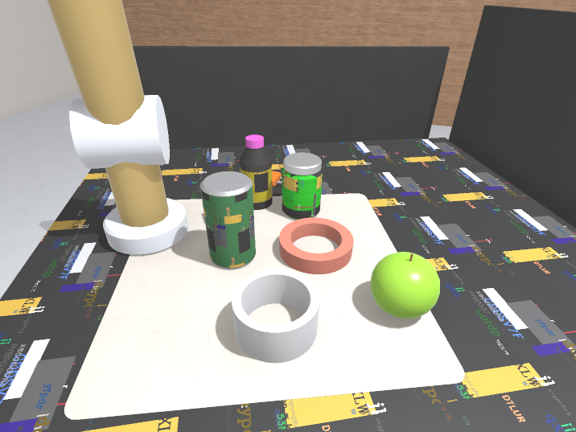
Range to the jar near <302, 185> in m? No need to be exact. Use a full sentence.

The z-distance from the camera to the jar near <302, 185> is 0.57 m.

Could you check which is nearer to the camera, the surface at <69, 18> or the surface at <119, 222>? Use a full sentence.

Of the surface at <69, 18> and the surface at <119, 222>, the shallower in depth is the surface at <69, 18>.

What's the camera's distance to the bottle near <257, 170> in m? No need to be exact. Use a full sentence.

The bottle near <257, 170> lies at roughly 0.60 m from the camera.

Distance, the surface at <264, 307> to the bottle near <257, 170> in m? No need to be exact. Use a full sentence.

From the surface at <264, 307> to the bottle near <257, 170> it is 0.25 m.

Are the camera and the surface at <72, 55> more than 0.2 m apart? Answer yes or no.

yes

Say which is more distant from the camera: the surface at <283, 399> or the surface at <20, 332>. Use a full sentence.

Of the surface at <283, 399> and the surface at <20, 332>, the more distant from the viewpoint is the surface at <20, 332>.

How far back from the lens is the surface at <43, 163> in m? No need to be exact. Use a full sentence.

In this image, the depth of the surface at <43, 163> is roughly 2.28 m.

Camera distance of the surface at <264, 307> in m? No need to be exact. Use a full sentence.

The estimated depth of the surface at <264, 307> from the camera is 0.44 m.

